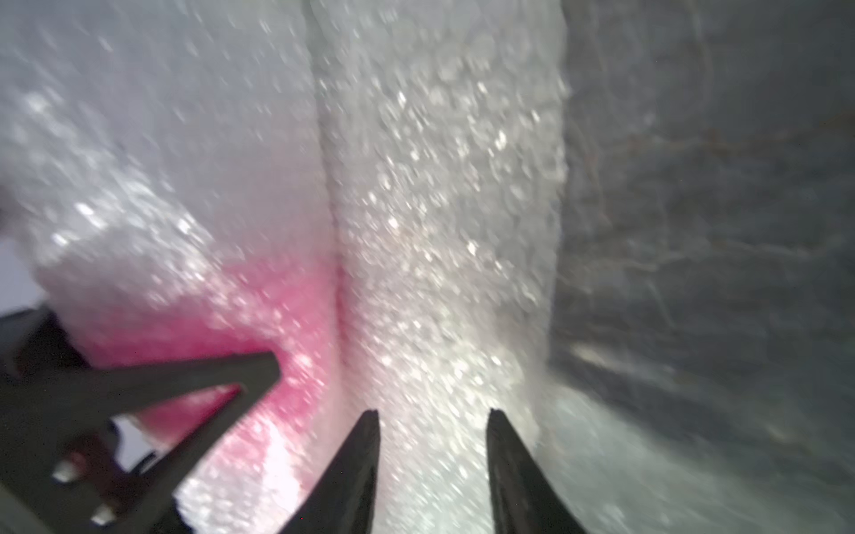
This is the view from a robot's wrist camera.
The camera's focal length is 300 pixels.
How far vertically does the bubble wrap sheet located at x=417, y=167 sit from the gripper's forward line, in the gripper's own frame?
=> Up by 6.5 cm
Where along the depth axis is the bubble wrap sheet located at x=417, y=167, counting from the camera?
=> 11.9 cm
